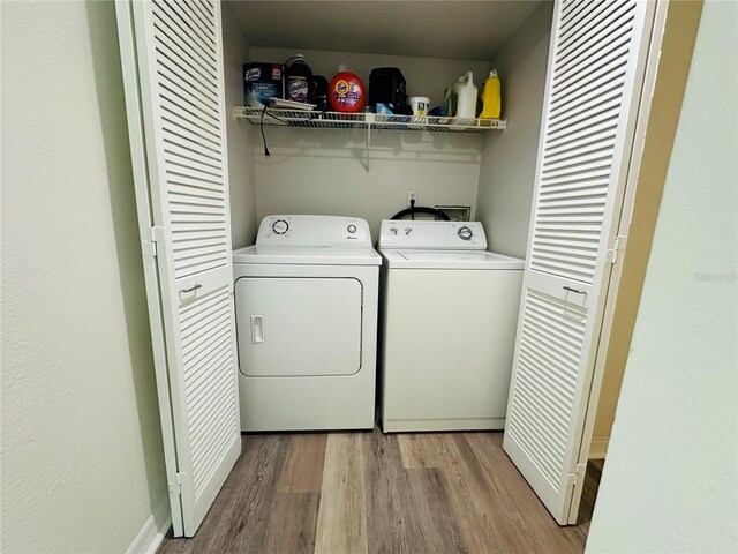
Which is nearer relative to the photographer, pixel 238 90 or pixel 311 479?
pixel 311 479

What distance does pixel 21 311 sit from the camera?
0.69 meters

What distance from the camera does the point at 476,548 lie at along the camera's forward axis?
122cm

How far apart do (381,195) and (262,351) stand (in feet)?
4.83

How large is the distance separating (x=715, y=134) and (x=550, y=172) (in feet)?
3.77

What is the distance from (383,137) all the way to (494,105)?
788 millimetres

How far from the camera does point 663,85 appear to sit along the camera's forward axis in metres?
1.31

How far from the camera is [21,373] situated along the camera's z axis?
2.28ft

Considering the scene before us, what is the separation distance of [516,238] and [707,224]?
1.70m

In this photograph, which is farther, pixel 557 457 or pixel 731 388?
pixel 557 457

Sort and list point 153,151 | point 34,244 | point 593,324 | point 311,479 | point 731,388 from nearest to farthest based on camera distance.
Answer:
point 731,388 < point 34,244 < point 153,151 < point 593,324 < point 311,479

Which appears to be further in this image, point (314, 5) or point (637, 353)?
point (314, 5)

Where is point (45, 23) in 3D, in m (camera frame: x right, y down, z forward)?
(-0.78, -0.61, 0.75)

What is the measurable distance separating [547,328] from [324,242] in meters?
1.42

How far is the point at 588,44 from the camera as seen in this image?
115cm

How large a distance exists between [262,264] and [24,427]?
101cm

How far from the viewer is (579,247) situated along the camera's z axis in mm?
1191

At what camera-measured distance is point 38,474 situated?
735 millimetres

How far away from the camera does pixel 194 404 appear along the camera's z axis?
3.91 ft

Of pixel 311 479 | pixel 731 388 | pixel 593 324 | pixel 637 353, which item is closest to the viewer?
pixel 731 388

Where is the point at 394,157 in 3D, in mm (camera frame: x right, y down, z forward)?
(202, -929, 2404)

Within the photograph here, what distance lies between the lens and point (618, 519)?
1.52ft

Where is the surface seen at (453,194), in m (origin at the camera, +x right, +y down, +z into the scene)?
(0.69, -0.67, 2.51)
